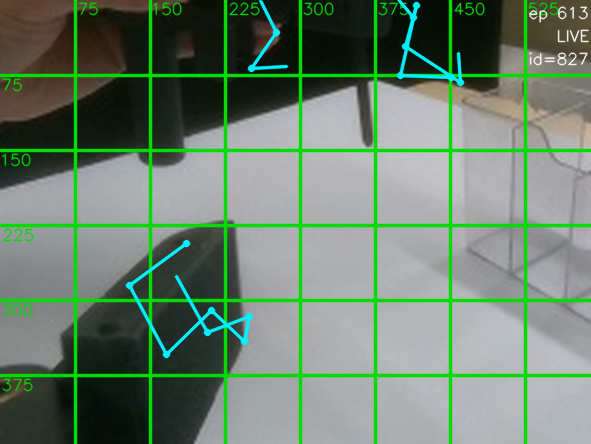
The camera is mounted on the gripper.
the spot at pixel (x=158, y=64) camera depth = 294 millimetres
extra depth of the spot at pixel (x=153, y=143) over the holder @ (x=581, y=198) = 53 millimetres
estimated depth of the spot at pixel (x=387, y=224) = 407 millimetres
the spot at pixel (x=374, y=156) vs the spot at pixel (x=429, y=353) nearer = the spot at pixel (x=429, y=353)
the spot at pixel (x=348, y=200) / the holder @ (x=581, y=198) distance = 208 millimetres
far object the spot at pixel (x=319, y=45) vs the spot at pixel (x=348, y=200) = the spot at pixel (x=319, y=45)
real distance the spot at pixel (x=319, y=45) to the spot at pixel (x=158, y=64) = 969 millimetres
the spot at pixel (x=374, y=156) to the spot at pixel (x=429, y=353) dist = 254 millimetres
